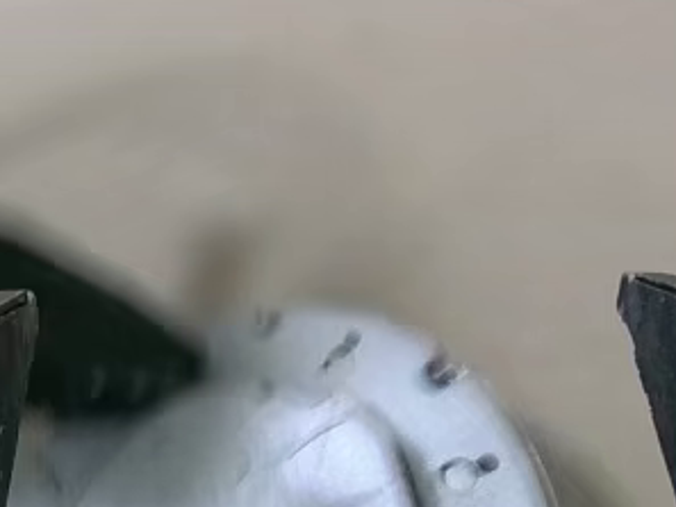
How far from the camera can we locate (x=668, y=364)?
0.323ft

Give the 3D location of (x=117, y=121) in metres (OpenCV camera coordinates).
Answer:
(-0.062, -0.037, 0.246)

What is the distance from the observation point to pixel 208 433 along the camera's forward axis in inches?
5.84

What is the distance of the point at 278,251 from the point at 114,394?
0.07m

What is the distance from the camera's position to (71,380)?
0.471 feet

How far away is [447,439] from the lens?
0.468 feet

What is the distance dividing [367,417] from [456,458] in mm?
15

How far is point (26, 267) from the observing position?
14.6cm

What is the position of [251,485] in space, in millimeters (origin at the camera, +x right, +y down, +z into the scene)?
(-14, 37, 142)

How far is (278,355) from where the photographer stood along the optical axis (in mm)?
155

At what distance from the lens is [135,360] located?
0.15 metres

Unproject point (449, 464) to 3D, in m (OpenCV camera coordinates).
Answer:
(0.017, 0.032, 0.140)

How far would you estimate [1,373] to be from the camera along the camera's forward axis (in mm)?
89

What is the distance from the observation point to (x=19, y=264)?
146mm
